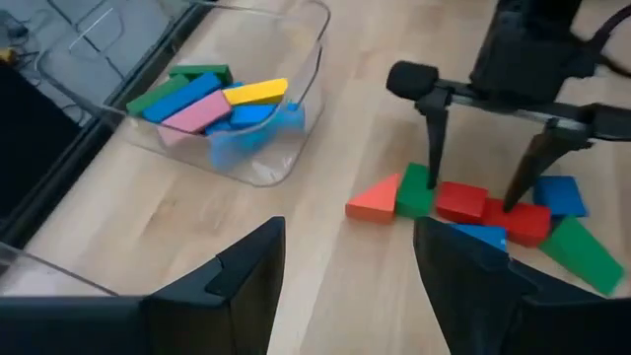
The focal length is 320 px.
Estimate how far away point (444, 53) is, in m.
0.402
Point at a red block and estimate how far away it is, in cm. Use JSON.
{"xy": [460, 198], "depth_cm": 27.9}
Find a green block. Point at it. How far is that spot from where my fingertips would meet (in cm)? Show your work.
Where the fingertips would meet: pixel (347, 237), depth ≈ 11.0 cm
Green block: pixel (570, 246), depth ≈ 25.1 cm
Ahead = object depth - fingertip depth = 25.1 - 11.0 = 14.1 cm
Right of the fingertips ≈ 19.1 cm
Down from the fingertips ≈ 3.3 cm
Straight-line distance = √(ahead² + right² + down²) = √(14.1² + 19.1² + 3.3²) = 24.0 cm
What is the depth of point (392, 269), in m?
0.276
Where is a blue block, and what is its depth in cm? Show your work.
Position in the image: (174, 103)
Edges: (146, 118), (217, 78)
Apparent span = √((217 - 146)² + (118 - 78)²) = 81 px
Real span ≈ 9.0 cm
Distance = focal length × real span / apparent span = 320 × 9.0 / 81 = 35.6 cm
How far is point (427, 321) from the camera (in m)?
0.253
